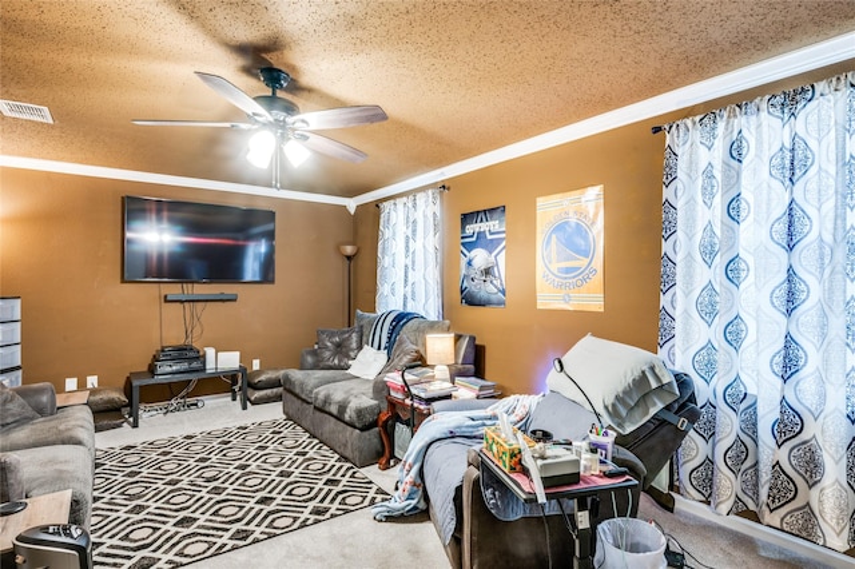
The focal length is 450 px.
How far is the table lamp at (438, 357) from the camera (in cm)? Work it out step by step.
Edge pixels: (440, 332), (440, 380)
Real size: about 38.7 cm
Size in the image = 380 - 332 = 48 px
Depth = focal length * real size / size in the image = 450 * 38.7 / 48 = 362.8 cm
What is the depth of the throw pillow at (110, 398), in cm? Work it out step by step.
Edge pixels: (87, 403), (127, 398)
Real size: about 37.5 cm
Size in the image = sqrt((127 - 87)^2 + (403 - 398)^2) = 40 px
Depth = focal length * real size / size in the image = 450 * 37.5 / 40 = 421.9 cm
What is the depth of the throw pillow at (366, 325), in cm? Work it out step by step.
Edge pixels: (368, 312), (362, 346)
Real size: about 37.7 cm
Size in the image = sqrt((368 - 362)^2 + (346 - 312)^2) = 35 px
Depth = focal length * real size / size in the image = 450 * 37.7 / 35 = 484.7 cm
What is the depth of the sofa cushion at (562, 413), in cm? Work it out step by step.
Edge pixels: (535, 407), (588, 433)
Real size: about 30.1 cm
Size in the image = sqrt((588 - 535)^2 + (433 - 407)^2) = 59 px
Depth = focal length * real size / size in the image = 450 * 30.1 / 59 = 229.6 cm
